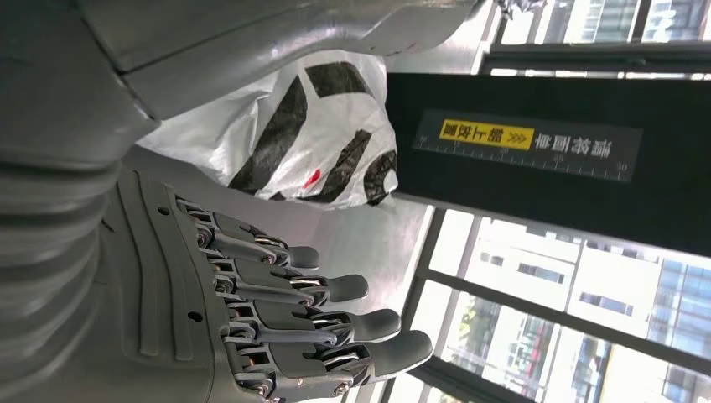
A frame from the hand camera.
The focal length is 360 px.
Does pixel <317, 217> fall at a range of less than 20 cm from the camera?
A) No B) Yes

A

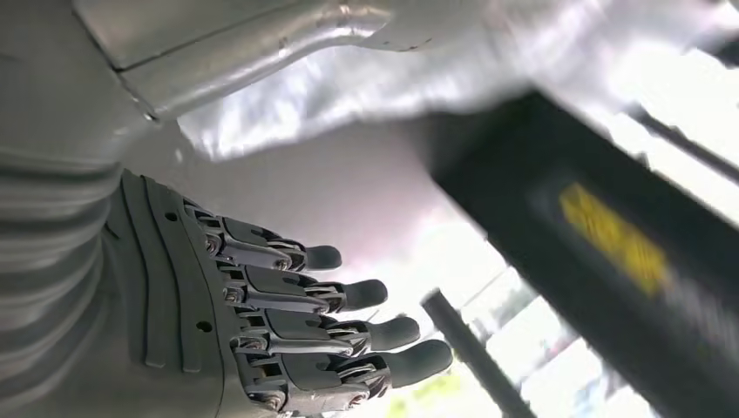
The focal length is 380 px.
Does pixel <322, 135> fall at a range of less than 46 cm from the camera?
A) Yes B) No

A

